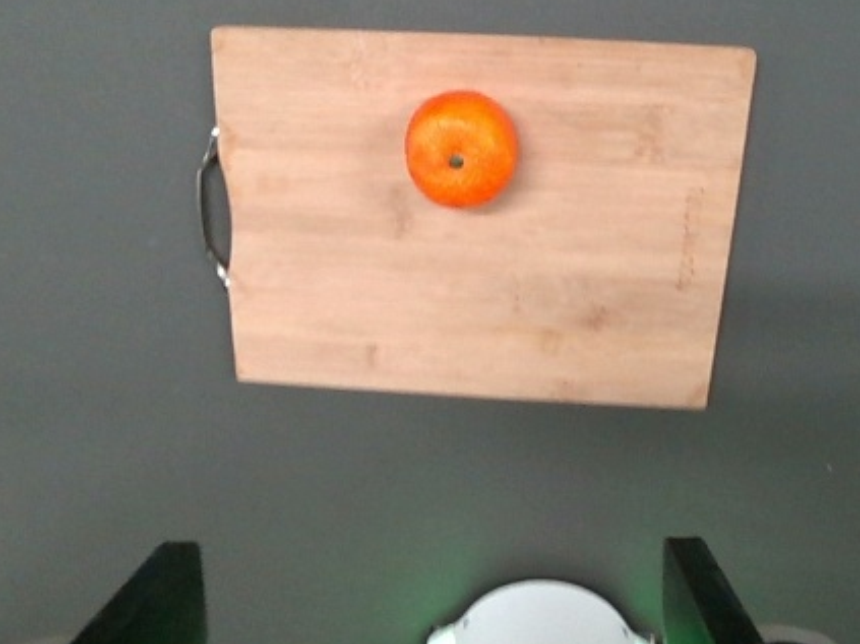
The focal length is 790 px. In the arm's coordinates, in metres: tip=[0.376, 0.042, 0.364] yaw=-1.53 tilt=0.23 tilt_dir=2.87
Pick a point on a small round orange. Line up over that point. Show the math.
Small round orange: pixel (464, 147)
Going straight down, the gripper lands at: (508, 220)
Gap right in the image ≈ -0.022 m
Gap up in the image ≈ 0.055 m
Image right, in the arm's axes = (cos(yaw), sin(yaw)) = (cos(-1.53), sin(-1.53)) = (0.041, -0.999)
Image up, in the arm's axes = (-sin(yaw), cos(yaw)) = (0.999, 0.041)
Move = gap right * image right + gap up * image up = -0.022 * (0.041, -0.999) + 0.055 * (0.999, 0.041) = (0.054, 0.024) m
New position = tip + move = (0.376, 0.042) + (0.054, 0.024) = (0.430, 0.066) m
Length of the move = sqrt(0.054^2 + 0.024^2) = 0.059 m
Lined up before the move (within 0.02 m)? 0.059 >= 0.02, so no
